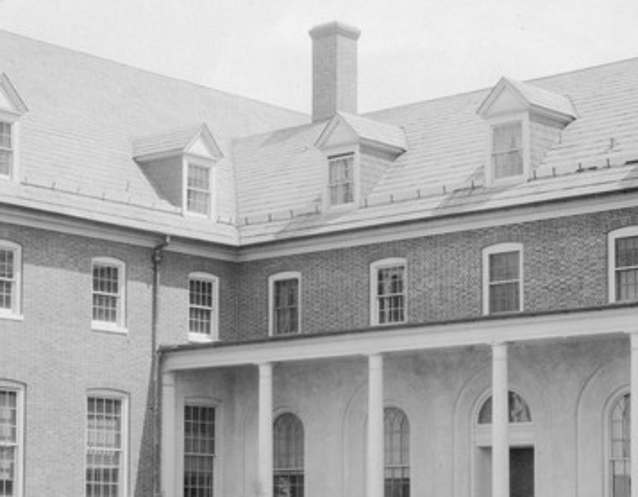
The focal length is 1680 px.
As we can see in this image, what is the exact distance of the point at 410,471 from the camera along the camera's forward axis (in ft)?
126

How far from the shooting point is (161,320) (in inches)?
1561

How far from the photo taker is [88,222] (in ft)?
122

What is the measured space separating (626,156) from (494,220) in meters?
3.26

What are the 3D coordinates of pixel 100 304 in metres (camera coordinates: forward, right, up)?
(38.34, -4.99, -1.29)

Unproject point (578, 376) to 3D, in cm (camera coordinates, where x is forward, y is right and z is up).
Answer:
(3556, 540, -267)

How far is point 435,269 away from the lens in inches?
1498

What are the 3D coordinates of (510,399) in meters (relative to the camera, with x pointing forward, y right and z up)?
(37.04, 4.16, -3.29)

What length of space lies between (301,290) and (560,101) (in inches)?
300

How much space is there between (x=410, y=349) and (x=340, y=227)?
16.7 ft

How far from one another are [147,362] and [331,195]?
598cm

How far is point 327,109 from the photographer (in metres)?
45.8

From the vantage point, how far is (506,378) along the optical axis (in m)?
33.8

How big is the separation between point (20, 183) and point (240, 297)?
741 cm

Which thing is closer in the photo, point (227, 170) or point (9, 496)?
point (9, 496)

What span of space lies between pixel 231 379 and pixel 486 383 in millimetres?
7268

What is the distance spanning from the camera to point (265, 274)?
41.3 m

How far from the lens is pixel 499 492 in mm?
33378

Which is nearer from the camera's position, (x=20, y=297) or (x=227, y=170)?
(x=20, y=297)

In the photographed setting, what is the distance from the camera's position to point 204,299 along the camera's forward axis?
136 ft
